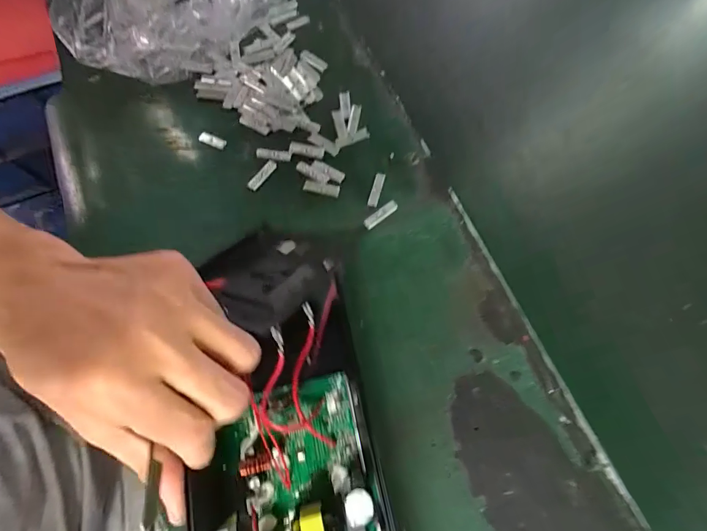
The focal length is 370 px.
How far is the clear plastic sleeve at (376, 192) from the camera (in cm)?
30.4
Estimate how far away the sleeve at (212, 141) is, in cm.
32.4
